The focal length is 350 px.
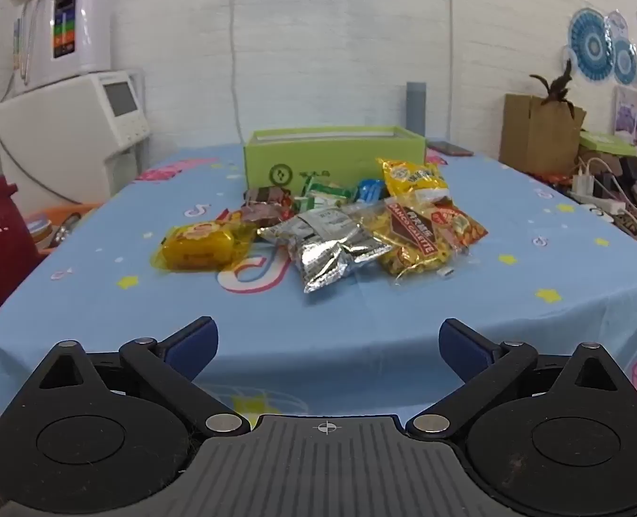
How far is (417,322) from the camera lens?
0.923 feet

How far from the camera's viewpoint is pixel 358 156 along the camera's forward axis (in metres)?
0.52

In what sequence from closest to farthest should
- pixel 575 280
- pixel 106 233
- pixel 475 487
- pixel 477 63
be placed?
pixel 475 487 < pixel 575 280 < pixel 106 233 < pixel 477 63

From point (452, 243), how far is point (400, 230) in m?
0.06

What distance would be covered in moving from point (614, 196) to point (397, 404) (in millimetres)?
917

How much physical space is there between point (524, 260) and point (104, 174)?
94.0 centimetres

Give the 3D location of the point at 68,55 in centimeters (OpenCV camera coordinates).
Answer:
(-67.2, -51.8, 63.5)

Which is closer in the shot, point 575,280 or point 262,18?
point 575,280

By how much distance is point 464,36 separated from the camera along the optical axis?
35.46 inches

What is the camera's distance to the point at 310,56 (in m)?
0.92

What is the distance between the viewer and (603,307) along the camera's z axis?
283 millimetres

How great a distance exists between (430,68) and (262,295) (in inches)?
38.66

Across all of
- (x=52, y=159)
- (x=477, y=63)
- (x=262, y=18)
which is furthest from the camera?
(x=477, y=63)

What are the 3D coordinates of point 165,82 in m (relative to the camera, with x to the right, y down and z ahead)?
(-0.475, -0.531, 0.907)

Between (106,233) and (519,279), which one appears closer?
(519,279)

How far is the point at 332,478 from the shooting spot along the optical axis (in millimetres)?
49

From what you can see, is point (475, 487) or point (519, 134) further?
point (519, 134)

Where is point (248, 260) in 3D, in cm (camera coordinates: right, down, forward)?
(-7.6, 0.2, 38.0)

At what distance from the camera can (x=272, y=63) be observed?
0.92 m

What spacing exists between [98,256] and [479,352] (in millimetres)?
448

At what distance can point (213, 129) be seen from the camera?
997 mm

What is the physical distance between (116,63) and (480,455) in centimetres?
122.6

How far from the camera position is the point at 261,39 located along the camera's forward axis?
0.88m
